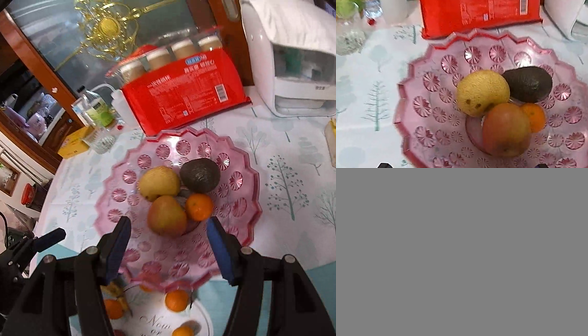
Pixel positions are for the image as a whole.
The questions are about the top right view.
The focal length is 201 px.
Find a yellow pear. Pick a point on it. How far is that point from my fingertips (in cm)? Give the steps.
Where the fingertips would meet: at (460, 165), depth ~ 13.1 cm
Yellow pear: at (482, 93), depth ~ 25.0 cm
Ahead = object depth - fingertip depth = 25.0 - 13.1 = 11.9 cm
Right of the fingertips ~ 2.7 cm
Down from the fingertips ~ -6.0 cm
Distance = sqrt(ahead**2 + right**2 + down**2) = sqrt(11.9**2 + 2.7**2 + (-6.0)**2) = 13.6 cm
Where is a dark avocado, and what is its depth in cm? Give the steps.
Position in the image: (528, 84)
Opposite edges: (525, 66), (532, 103)
Span in the image = sqrt((532 - 525)**2 + (103 - 66)**2) = 38 px
Real span ~ 5.3 cm
Distance from the camera = focal length * real span / span in the image = 201 * 5.3 / 38 = 28.0 cm
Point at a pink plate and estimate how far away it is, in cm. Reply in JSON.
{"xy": [429, 74], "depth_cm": 27.5}
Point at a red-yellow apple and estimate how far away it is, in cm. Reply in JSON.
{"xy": [506, 129], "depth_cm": 22.4}
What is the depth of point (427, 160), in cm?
20.5
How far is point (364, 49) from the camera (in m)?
0.366
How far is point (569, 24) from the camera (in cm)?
38.9
